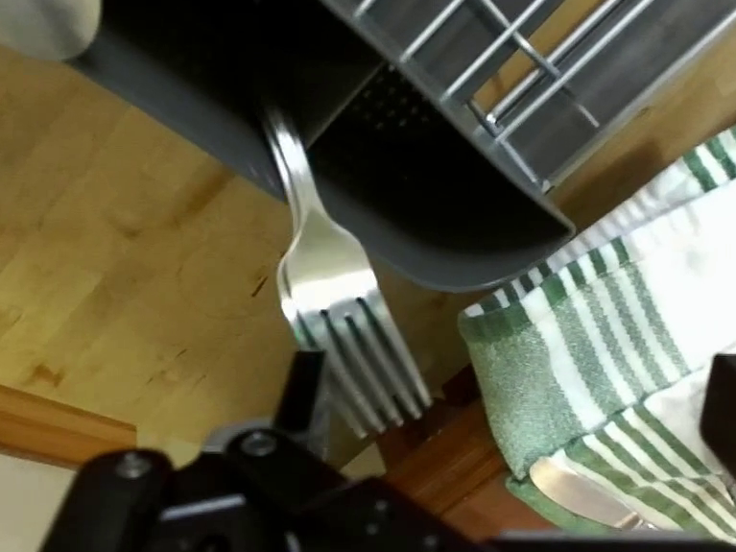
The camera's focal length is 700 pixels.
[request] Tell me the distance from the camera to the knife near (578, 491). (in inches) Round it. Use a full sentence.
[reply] From where the picture was taken, the knife near (578, 491) is about 15 inches away.
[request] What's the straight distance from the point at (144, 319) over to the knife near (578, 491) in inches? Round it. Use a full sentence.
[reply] Taking depth into account, the point at (144, 319) and the knife near (578, 491) are 11 inches apart.
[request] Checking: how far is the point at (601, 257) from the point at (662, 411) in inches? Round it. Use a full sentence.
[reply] The Euclidean distance from the point at (601, 257) to the point at (662, 411) measures 3 inches.
